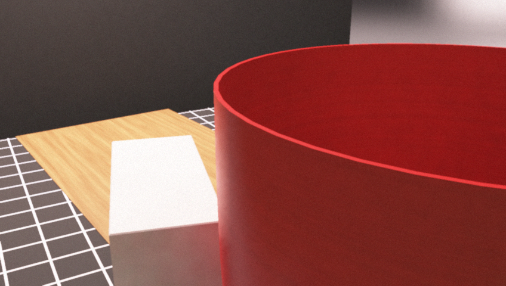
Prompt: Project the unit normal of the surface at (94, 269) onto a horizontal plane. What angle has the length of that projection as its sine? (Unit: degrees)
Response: 0

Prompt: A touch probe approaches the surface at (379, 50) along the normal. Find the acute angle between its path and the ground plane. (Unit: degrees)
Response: 0

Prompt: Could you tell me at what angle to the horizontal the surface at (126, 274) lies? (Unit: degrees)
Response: 90

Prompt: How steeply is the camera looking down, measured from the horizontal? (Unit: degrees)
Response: 20

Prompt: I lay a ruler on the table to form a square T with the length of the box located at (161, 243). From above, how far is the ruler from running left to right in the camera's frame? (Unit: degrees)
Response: 14

